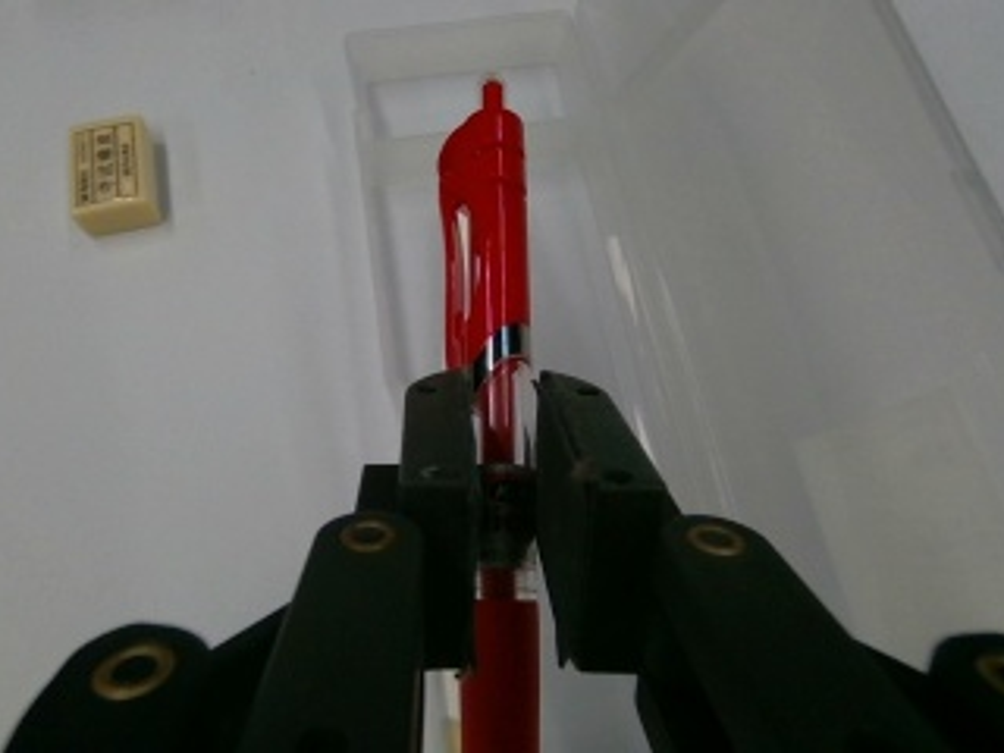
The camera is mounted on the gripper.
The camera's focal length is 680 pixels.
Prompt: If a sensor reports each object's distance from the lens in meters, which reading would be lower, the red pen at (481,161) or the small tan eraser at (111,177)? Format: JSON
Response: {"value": "the red pen"}

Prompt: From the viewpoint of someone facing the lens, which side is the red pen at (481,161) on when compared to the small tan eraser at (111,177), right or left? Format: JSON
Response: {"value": "left"}

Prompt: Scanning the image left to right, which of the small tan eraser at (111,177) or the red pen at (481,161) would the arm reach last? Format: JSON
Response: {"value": "the red pen"}

